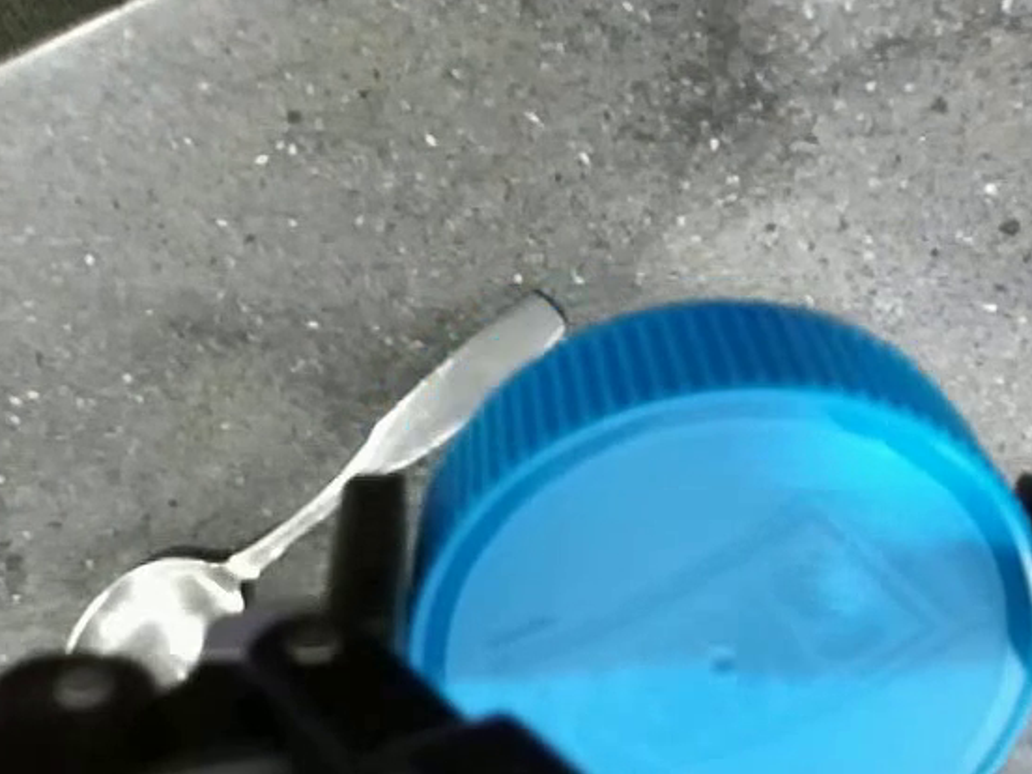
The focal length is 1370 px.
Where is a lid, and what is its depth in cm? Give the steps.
Position in the image: (731, 608)
Edges: (480, 406), (1014, 741)
Size in the image = sqrt((1014 - 480)^2 + (741 - 406)^2) = 630 px
Actual size: about 6.9 cm
Distance from the camera = focal length * actual size / size in the image = 1370 * 6.9 / 630 = 15.0 cm
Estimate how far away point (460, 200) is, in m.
0.320
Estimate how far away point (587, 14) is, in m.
0.299
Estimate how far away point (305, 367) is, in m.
0.342
